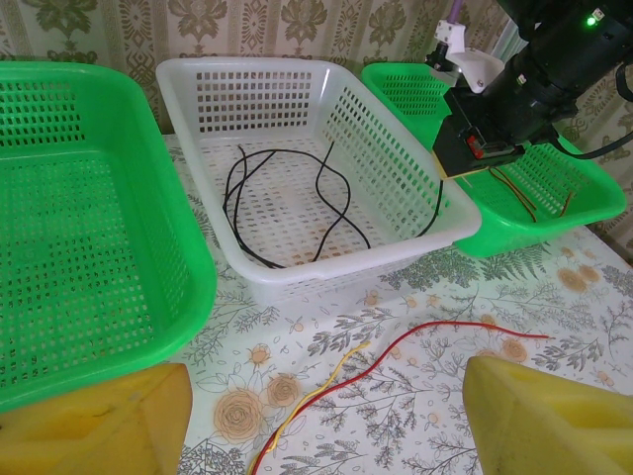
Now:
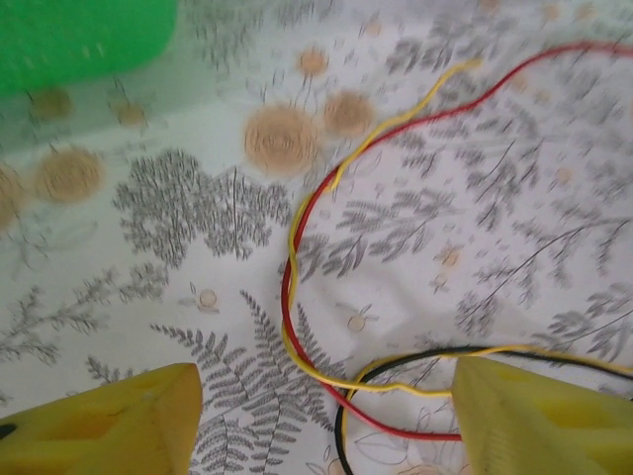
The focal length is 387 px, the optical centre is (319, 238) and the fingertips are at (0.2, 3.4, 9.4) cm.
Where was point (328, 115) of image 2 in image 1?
[270, 392]
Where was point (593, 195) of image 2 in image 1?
[457, 430]
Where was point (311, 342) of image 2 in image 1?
out of view
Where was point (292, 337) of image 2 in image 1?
out of view
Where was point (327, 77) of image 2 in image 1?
[269, 364]
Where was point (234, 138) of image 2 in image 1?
[207, 417]
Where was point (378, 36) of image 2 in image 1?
[302, 331]
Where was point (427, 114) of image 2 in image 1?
[336, 383]
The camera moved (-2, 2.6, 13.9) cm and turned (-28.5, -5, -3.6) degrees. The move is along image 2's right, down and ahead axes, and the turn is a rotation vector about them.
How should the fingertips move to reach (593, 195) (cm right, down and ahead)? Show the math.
In image 1: (457, 430)
Lens distortion: small
Corrected for the turn = (457, 430) rotated by (28.5, 5, 3.6) degrees = (473, 235)
Parallax in x = 473 - 593 = -120 px
Pixels from centre = 473 - 319 = 154 px
Depth = (focal length * move right - pixels from centre * move ahead) / parallax = (387 * (-2) - 154 * 13.9) / (-120) = (-774 - 2140.6) / (-120) = -2914.6 / (-120) = 24.3 cm
Right of the camera ~ 17.5 cm
Down from the camera ~ -2.7 cm
From the fingertips = (right, down, depth) - fingertips = (17.5, -2.7, 24.3) - (0.2, 3.4, 9.4) = (17.3, -6.1, 14.9) cm
Would closing now pinch that exact spot? no
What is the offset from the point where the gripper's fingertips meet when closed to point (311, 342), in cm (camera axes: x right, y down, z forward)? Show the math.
In image 1: out of view, so can't triangulate
Depth ~ 18.6 cm
Right of the camera = (x - centre x) * depth / focal length = (311 - 319) * 18.6 / 387 = -0.4 cm
Down from the camera = (y - centre y) * depth / focal length = (342 - 238) * 18.6 / 387 = 5.0 cm
From the fingertips = (right, down, depth) - fingertips = (-0.4, 5.0, 18.6) - (0.2, 3.4, 9.4) = (-0.6, 1.6, 9.2) cm
Would closing now pinch that exact spot? no
